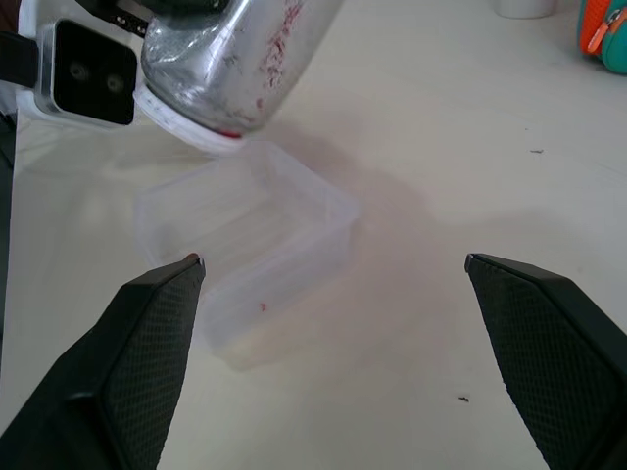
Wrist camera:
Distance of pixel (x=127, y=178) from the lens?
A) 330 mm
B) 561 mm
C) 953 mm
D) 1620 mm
A)
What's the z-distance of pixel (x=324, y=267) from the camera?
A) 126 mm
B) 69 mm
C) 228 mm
C)
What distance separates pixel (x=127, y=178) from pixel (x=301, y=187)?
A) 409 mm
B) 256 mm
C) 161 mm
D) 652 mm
C)
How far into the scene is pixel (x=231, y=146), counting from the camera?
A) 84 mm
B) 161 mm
B)
